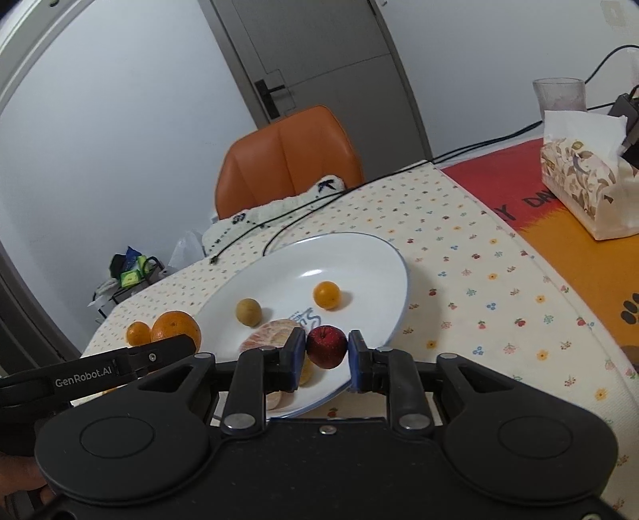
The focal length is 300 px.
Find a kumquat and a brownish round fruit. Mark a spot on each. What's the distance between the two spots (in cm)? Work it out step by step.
Kumquat: pixel (326, 295), depth ≈ 24.9 cm
Brownish round fruit: pixel (249, 311), depth ≈ 26.9 cm
Offset in the image plane ≈ 7.5 cm
Depth offset = 26.9 - 24.9 = 2.0 cm
Total distance = √(offset in the image plane² + depth offset²) = √(7.5² + 2.0²) = 7.8 cm
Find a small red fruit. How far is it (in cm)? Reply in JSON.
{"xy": [326, 345], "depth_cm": 12.4}
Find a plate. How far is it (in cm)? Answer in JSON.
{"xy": [358, 259], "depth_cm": 26.8}
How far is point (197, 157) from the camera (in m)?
1.512
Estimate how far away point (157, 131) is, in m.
1.398
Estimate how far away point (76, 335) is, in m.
1.971
